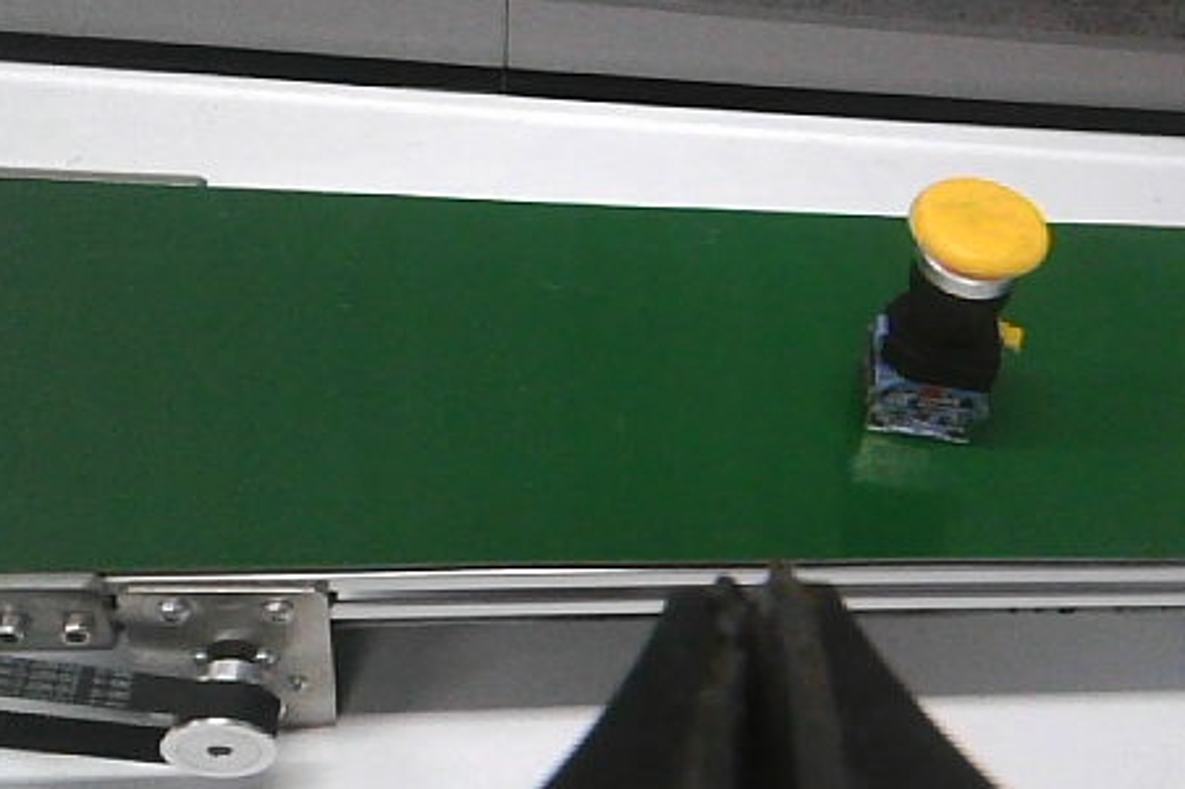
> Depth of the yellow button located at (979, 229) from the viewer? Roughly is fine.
Around 34cm.
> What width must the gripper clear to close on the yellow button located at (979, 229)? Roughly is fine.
Around 4cm.
